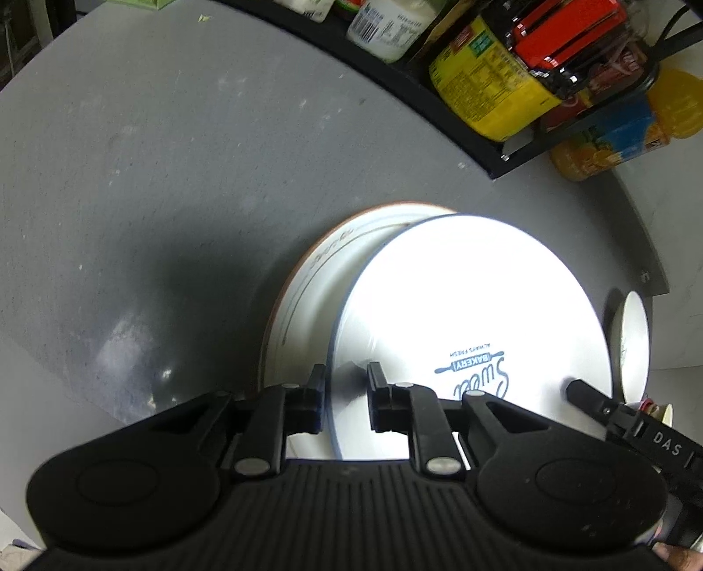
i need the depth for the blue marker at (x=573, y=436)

I can't tell, because I don't see any blue marker.

Give a pixel on a brown-rimmed plate, and its distance along the optical axis in cm.

(x=303, y=281), 14.6cm

